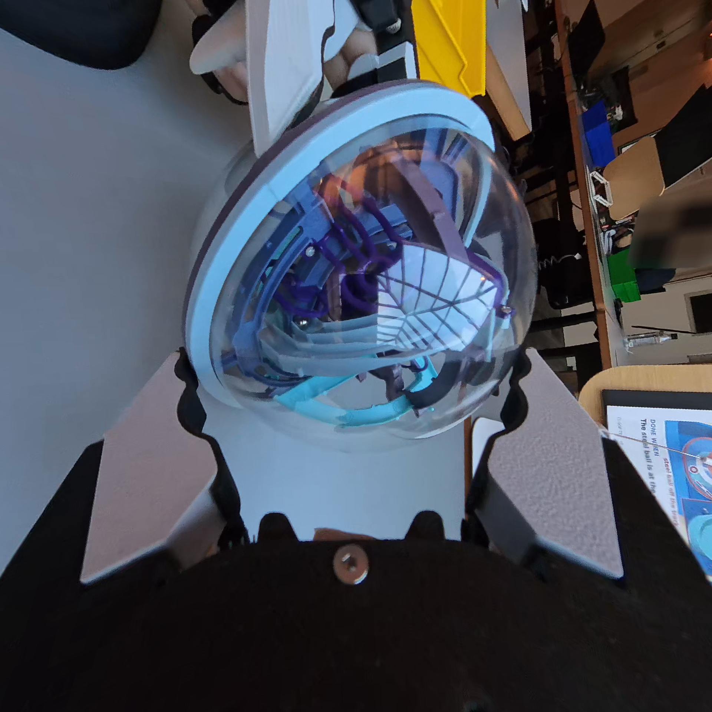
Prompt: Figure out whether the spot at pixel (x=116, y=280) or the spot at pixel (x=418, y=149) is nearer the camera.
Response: the spot at pixel (x=418, y=149)

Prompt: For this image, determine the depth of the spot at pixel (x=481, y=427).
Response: 16.4 inches

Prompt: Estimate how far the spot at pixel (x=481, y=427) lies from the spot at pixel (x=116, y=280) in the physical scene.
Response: 16.6 inches

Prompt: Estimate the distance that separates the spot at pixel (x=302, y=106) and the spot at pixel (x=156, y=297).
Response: 5.4 inches

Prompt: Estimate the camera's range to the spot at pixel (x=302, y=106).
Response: 3.4 inches

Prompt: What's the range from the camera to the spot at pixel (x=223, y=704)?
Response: 1.5 inches

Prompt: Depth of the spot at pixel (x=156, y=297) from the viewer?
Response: 6.8 inches

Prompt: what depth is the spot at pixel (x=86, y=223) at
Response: 6.1 inches

